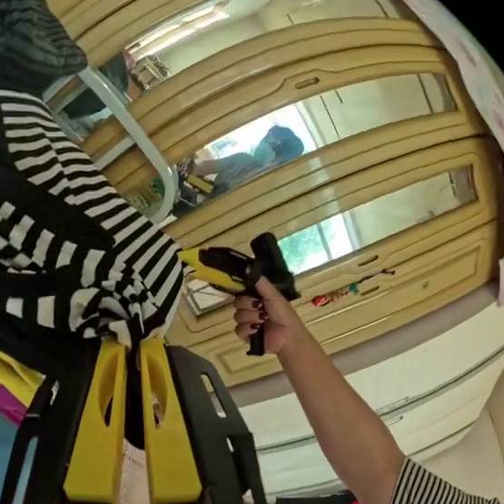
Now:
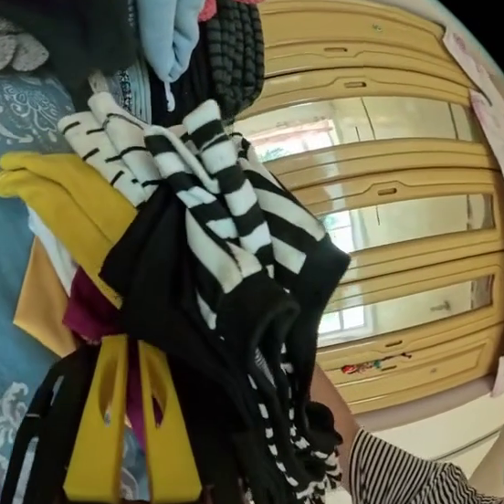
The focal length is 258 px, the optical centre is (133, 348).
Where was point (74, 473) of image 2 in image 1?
on the gripper
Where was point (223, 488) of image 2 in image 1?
on the gripper
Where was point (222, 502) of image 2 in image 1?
on the gripper
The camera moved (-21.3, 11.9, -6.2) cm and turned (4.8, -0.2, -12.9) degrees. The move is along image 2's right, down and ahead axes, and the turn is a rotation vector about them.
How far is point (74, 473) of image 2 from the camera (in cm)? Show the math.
Match in image 1: it moves with the camera, so can't triangulate
Depth ≈ 6.7 cm
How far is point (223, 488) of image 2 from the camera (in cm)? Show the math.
Match in image 1: it moves with the camera, so can't triangulate
Depth ≈ 6.2 cm
